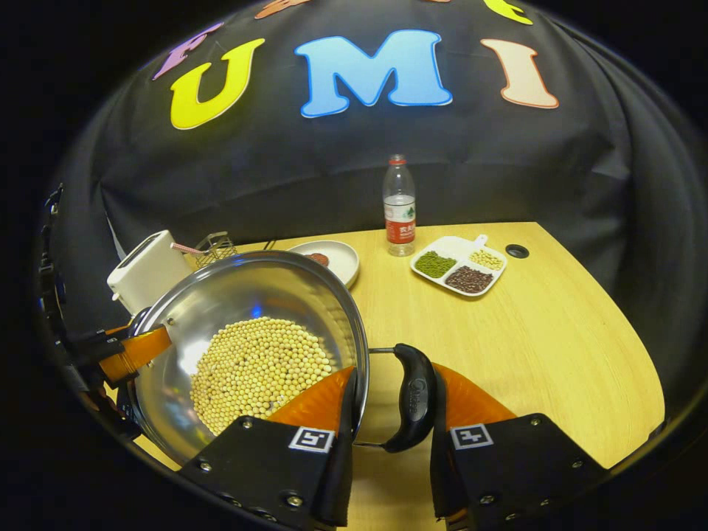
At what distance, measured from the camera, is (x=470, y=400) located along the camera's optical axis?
81 millimetres

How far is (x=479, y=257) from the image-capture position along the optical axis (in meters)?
0.414

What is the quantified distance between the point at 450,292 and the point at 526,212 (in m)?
0.391

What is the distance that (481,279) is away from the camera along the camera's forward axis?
0.364 meters

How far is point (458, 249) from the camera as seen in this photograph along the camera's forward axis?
443 millimetres

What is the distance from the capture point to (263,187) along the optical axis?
22.38 inches

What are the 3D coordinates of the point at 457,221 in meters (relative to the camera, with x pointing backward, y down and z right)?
(-0.564, -0.132, 0.265)

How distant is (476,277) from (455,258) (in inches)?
2.70

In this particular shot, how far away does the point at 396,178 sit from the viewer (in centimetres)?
40.0

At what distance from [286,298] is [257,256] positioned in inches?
2.36

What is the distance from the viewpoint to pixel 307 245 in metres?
0.536

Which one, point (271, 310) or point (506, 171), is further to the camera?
point (506, 171)

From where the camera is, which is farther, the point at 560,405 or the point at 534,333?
the point at 534,333

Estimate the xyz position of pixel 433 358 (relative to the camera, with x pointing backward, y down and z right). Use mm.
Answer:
(-277, 138, 101)

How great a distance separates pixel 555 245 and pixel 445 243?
0.285 metres

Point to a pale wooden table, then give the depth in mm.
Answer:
[547,346], 231 mm

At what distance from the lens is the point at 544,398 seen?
170 millimetres

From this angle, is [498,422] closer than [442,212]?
Yes
